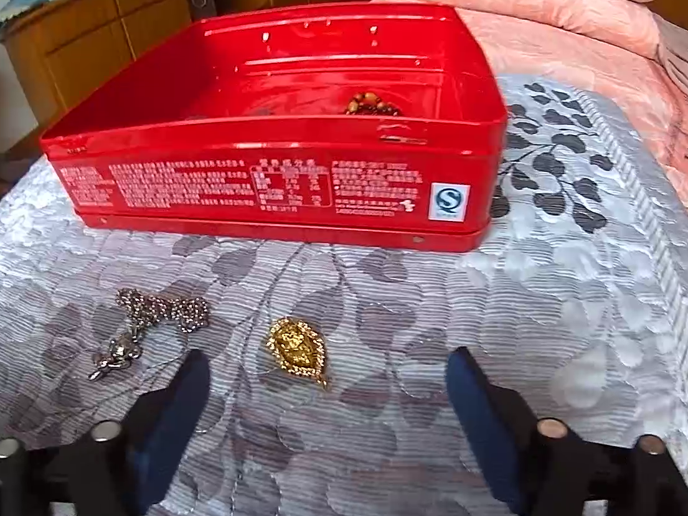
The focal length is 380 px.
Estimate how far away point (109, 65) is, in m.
1.251
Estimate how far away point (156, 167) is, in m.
0.164
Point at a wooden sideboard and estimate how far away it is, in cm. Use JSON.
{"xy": [66, 47], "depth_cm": 105.7}
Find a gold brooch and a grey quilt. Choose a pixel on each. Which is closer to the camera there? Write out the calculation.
Gold brooch: pixel (295, 342), depth: about 14.4 cm
Grey quilt: pixel (340, 511), depth: about 10.3 cm
Compare the depths: 10.3 < 14.4
Closer to the camera: grey quilt
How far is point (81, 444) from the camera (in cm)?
6.1
